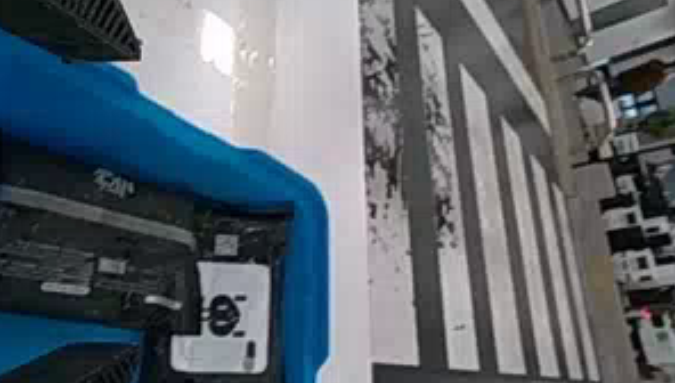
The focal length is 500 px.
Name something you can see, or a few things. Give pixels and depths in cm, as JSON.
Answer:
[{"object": "long black package", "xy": [58, 235], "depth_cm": 24.1}]

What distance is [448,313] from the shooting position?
8.325ft

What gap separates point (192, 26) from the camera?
0.404 m

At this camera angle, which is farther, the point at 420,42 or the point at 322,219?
the point at 420,42

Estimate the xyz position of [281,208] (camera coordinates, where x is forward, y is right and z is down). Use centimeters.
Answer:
(34.1, -3.9, 1.2)

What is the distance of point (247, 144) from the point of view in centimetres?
42.4

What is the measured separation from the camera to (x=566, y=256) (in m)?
5.429

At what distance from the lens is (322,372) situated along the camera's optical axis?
0.429m

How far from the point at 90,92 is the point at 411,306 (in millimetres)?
2124

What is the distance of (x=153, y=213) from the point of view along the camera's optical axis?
289mm

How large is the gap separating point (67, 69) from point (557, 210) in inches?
236.39

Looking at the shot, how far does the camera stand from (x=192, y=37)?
0.401 meters

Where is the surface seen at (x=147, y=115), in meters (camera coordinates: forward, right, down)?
(0.250, -0.098, -0.039)

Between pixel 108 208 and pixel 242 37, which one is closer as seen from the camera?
pixel 108 208

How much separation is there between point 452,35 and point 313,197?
3.799 m

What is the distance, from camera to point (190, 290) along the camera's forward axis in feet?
0.978

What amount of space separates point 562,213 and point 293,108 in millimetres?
6012

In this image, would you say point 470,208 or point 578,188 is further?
point 578,188
